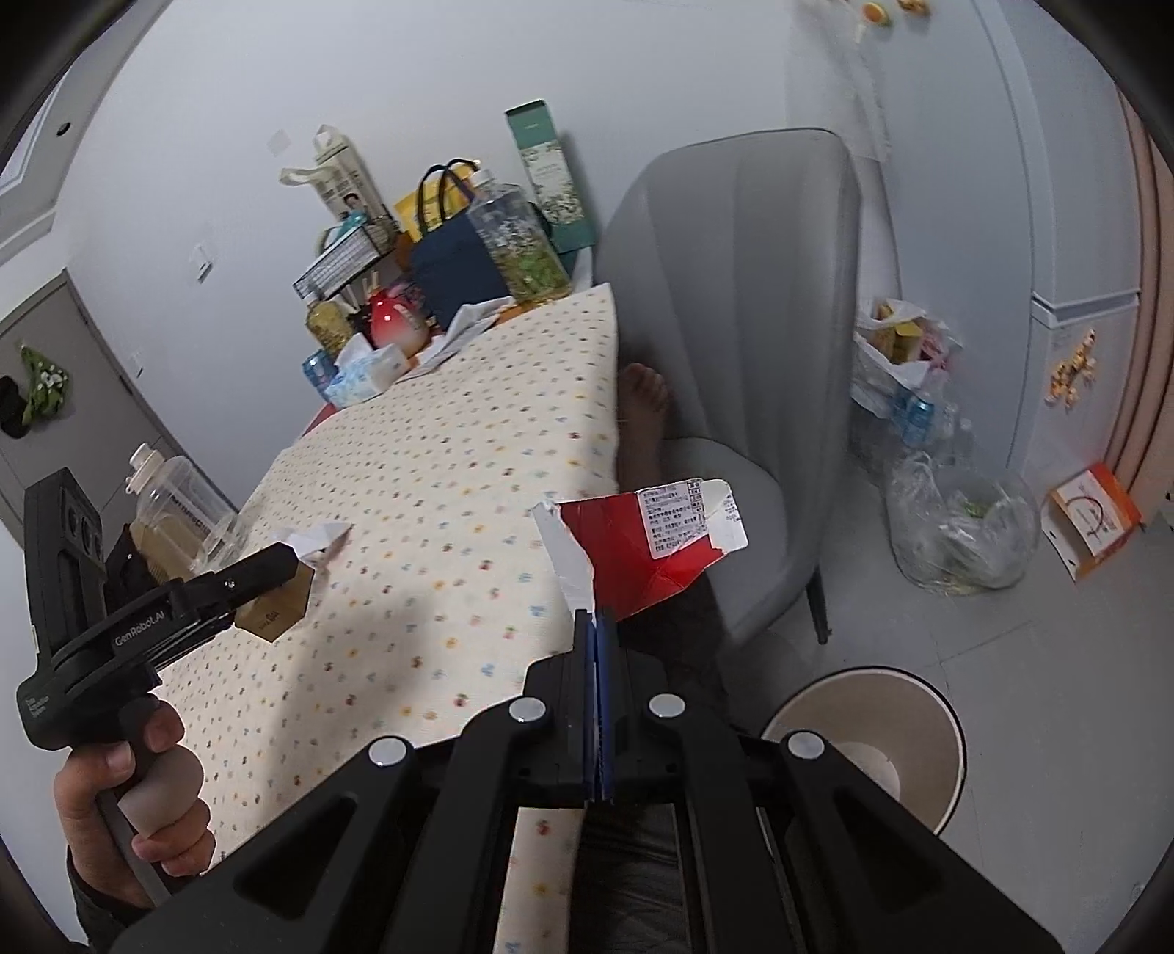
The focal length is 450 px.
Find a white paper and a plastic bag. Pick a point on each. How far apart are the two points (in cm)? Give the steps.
White paper: at (666, 521), depth ≈ 15.9 cm
Plastic bag: at (963, 531), depth ≈ 63.3 cm
Offset in the image plane ≈ 68.7 cm
Depth offset = 63.3 - 15.9 = 47.4 cm
Straight-line distance = √(offset in the image plane² + depth offset²) = √(68.7² + 47.4²) = 83.5 cm
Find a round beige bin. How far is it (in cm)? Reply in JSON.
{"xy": [886, 720], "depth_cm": 42.0}
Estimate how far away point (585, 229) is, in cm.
82.5
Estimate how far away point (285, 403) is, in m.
1.225
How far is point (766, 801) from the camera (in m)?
0.064
